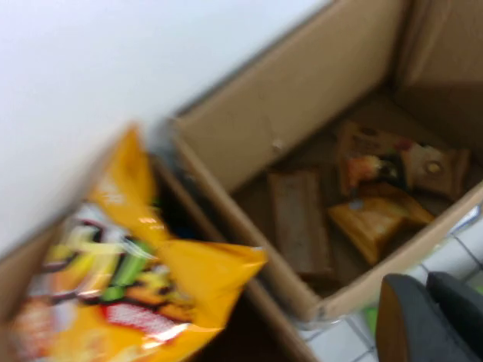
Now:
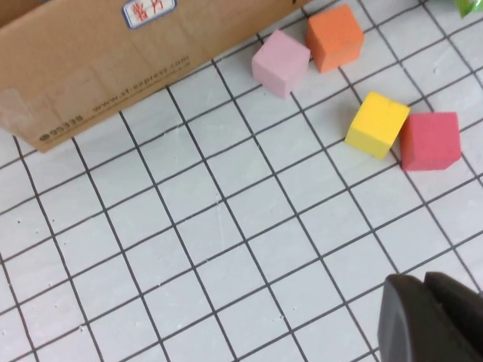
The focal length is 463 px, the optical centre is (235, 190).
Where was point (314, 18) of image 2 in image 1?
out of view
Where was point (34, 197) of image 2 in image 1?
out of view
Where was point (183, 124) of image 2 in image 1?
out of view
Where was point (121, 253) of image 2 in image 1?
out of view
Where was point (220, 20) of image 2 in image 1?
out of view
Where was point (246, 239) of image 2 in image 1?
out of view
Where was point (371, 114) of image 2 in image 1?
out of view
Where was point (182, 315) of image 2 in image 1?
out of view
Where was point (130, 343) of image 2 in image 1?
out of view
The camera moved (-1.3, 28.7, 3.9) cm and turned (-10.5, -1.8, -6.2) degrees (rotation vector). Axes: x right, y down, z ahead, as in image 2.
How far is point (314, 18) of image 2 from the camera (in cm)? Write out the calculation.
Same point in image 1: out of view, so can't triangulate
Depth ≈ 39.9 cm
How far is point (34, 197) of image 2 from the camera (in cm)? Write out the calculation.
Same point in image 1: out of view, so can't triangulate
Depth ≈ 41.7 cm
